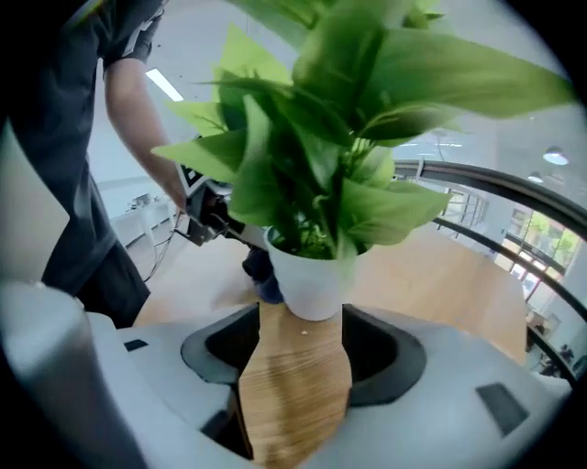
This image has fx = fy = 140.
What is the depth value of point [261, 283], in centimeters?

Approximately 18.4 cm.

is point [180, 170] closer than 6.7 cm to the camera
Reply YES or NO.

NO.

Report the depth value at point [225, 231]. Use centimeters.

Approximately 17.9 cm.

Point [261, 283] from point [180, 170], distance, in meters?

Approximately 0.184 m.

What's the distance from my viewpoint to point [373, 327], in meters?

Approximately 0.064 m.

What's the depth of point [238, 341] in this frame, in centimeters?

Approximately 7.7 cm.

